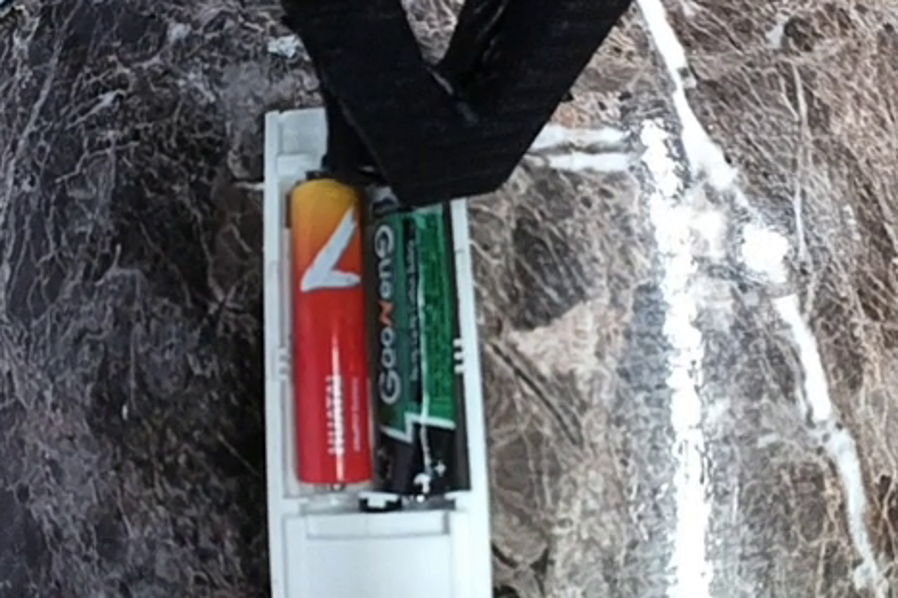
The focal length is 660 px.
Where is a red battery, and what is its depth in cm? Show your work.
Position in the image: (325, 210)
Endpoints: (326, 179), (335, 484)
Size in the image = sqrt((335 - 326)**2 + (484 - 179)**2) = 305 px
True size ~ 4.2 cm
Distance = focal length * true size / size in the image = 660 * 4.2 / 305 = 9.1 cm
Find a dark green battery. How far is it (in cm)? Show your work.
Position in the image: (420, 445)
Endpoints: (374, 346), (453, 343)
Size in the image = sqrt((453 - 374)**2 + (346 - 343)**2) = 79 px
True size ~ 1.1 cm
Distance = focal length * true size / size in the image = 660 * 1.1 / 79 = 9.2 cm
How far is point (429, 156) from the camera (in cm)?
7.7
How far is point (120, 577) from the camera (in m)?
0.103
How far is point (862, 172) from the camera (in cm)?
10.8
